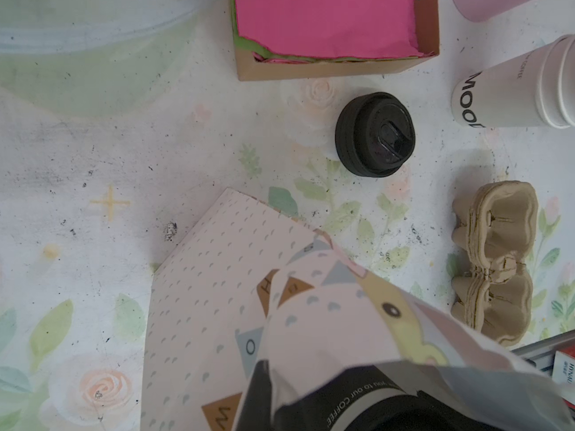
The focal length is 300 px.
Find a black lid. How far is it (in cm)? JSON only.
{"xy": [374, 135], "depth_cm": 32.5}
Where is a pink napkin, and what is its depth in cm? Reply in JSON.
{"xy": [321, 3], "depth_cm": 28.2}
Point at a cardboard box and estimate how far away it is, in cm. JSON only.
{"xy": [253, 70], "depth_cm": 27.6}
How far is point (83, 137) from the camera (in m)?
0.26
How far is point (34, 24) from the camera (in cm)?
24.4
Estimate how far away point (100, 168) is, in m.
0.27
